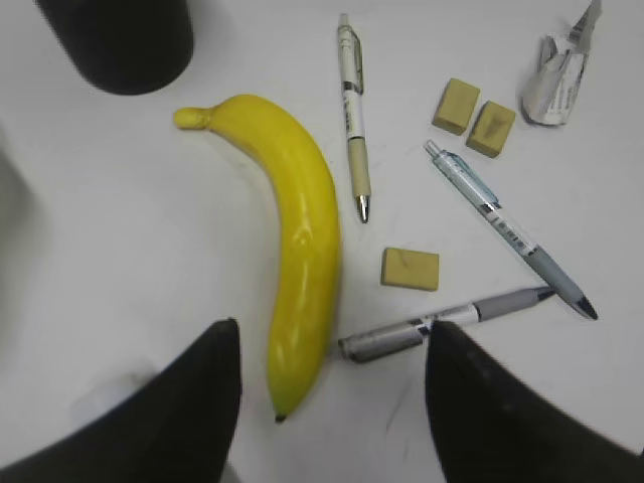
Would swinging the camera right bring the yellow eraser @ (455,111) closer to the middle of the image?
yes

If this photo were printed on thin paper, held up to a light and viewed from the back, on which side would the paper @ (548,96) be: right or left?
left

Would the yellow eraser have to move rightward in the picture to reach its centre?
no

